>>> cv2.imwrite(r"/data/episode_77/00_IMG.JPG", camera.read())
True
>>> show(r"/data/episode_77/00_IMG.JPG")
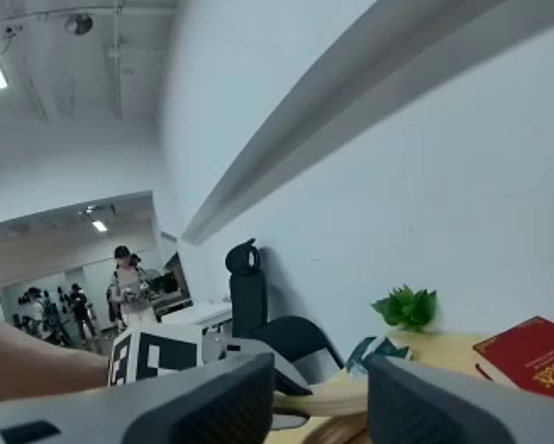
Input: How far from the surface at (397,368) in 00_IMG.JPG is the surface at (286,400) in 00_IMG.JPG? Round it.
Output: 0.24 m
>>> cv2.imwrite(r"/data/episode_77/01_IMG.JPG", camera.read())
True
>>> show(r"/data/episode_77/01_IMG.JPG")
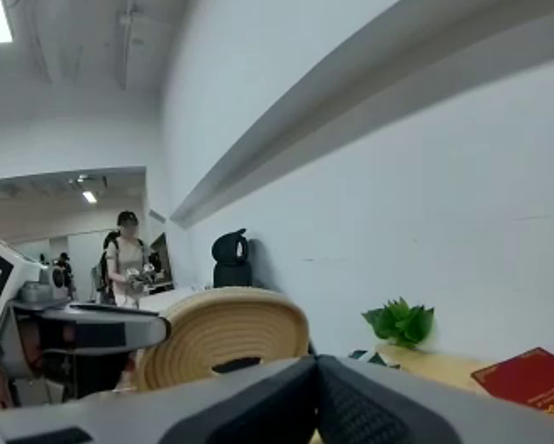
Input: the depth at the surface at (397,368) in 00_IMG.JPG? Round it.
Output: 0.08 m
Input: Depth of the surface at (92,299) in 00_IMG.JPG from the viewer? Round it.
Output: 5.05 m
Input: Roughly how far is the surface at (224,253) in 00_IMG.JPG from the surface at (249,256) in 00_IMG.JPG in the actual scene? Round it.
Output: 0.92 m
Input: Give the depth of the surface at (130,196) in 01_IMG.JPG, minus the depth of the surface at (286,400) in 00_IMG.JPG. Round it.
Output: 5.70 m
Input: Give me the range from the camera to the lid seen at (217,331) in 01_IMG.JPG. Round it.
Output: 0.27 m
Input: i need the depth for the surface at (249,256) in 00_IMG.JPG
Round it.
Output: 1.32 m
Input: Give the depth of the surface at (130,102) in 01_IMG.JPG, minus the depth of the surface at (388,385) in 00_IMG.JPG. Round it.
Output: 3.06 m
